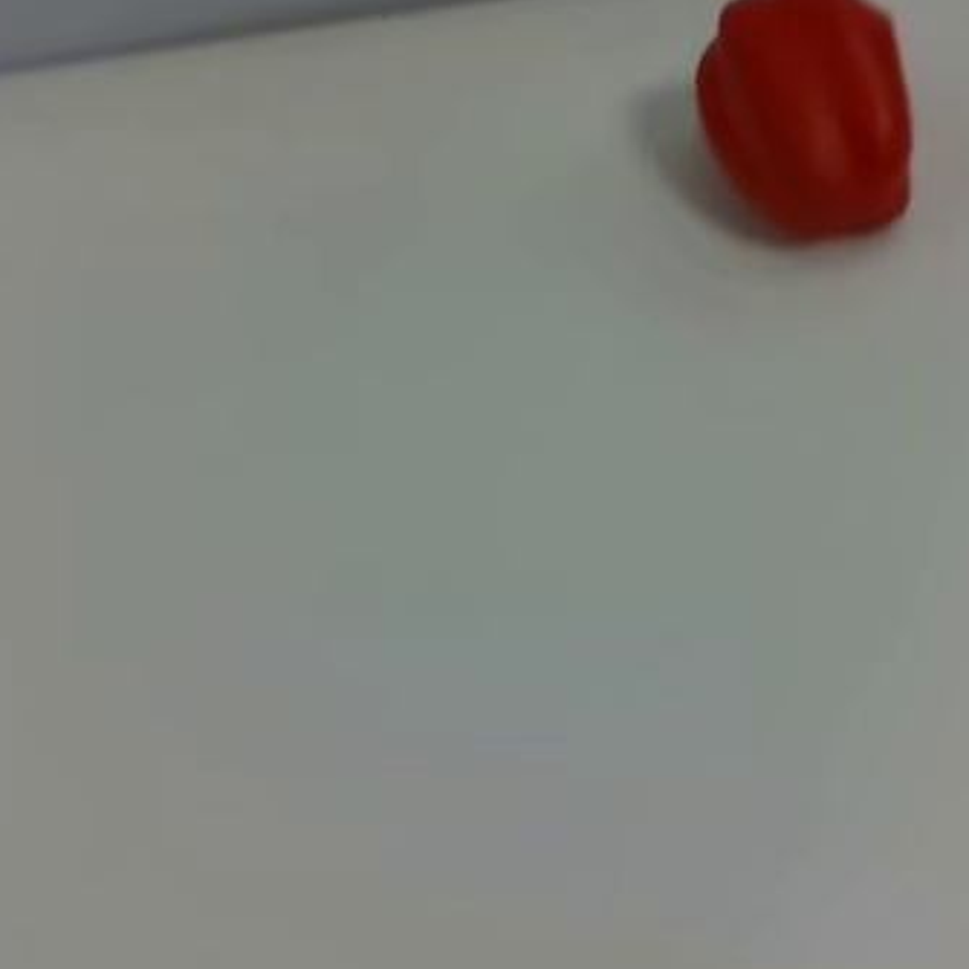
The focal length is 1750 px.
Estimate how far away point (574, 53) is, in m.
0.647
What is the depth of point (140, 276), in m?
0.598
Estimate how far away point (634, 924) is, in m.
0.426
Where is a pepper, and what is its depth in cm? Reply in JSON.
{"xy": [805, 108], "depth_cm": 53.6}
